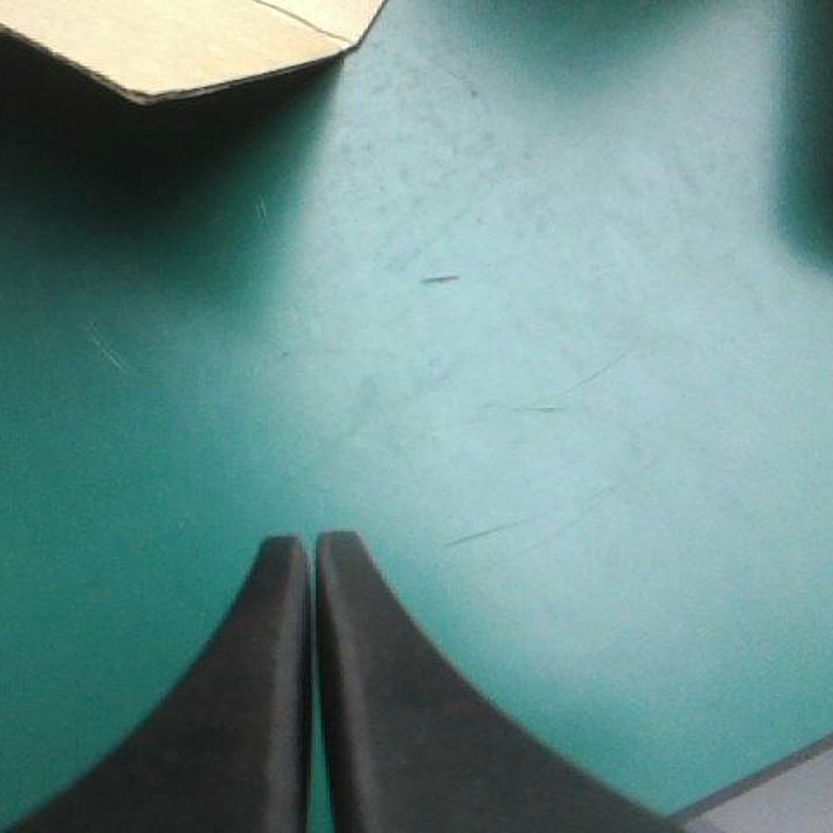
How far forward must the end effector still travel before its fingertips come level with the teal-green cover at (533, 347)? Roughly is fine. Tell me briefly. -> About 9 cm.
Which horizontal and vertical shift centers the end effector on the teal-green cover at (533, 347)? Roughly is fine. Tell me briefly. -> That's 5 cm to the right and 1 cm up.
